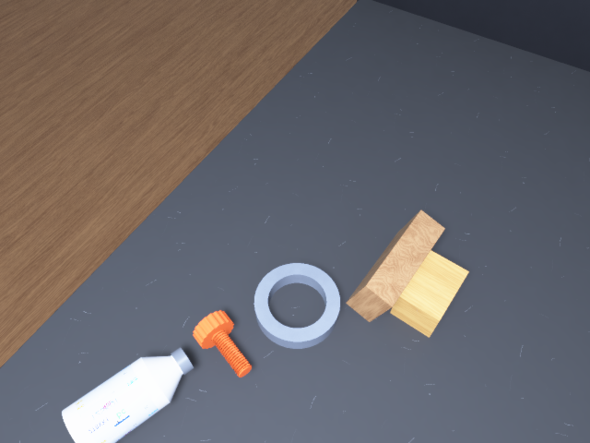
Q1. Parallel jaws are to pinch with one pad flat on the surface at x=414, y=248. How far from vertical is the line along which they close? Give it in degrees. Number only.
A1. 16

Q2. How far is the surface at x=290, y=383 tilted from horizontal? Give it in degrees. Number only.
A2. 0

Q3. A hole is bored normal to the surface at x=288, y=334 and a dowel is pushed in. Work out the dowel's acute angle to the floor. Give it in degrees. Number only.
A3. 89

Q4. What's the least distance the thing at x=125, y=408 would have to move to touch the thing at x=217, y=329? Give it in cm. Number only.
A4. 2

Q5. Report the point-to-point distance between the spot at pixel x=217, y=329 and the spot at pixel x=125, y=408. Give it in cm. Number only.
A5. 13

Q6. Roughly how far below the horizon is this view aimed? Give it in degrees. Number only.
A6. 55

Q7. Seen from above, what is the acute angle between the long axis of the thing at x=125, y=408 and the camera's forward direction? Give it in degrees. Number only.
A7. 51

